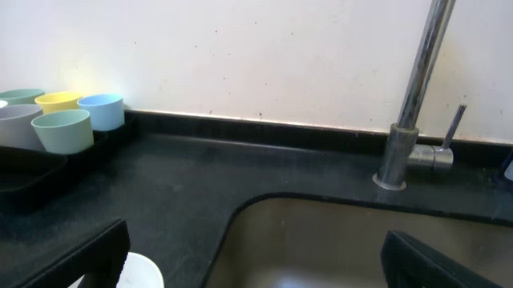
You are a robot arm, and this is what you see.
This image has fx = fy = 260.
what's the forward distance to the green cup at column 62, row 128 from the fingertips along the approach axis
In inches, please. Approx. 10.8 inches
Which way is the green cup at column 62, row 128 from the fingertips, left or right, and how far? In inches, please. 11.5 inches to the left
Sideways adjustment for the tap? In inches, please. 8.4 inches to the right
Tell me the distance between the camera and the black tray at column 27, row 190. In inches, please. Approx. 13.0 inches
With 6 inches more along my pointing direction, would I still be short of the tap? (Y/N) Y
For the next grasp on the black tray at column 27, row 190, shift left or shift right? Left
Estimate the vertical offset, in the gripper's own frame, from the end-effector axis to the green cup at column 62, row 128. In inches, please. 3.4 inches down
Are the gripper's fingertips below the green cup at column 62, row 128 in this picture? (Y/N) Y
